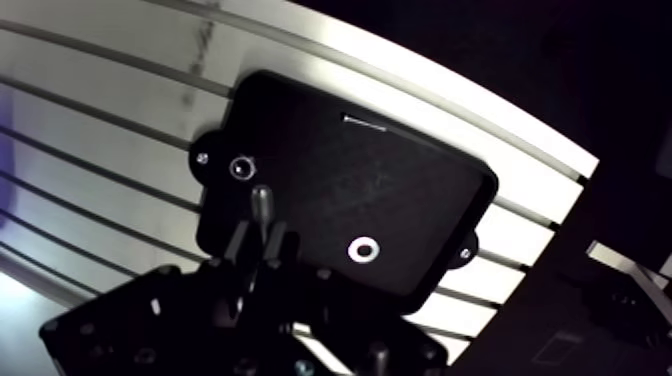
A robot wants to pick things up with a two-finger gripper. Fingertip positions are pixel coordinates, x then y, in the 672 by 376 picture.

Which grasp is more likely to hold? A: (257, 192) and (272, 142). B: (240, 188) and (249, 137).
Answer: B

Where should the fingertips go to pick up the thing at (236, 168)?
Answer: [[221, 151], [268, 176]]

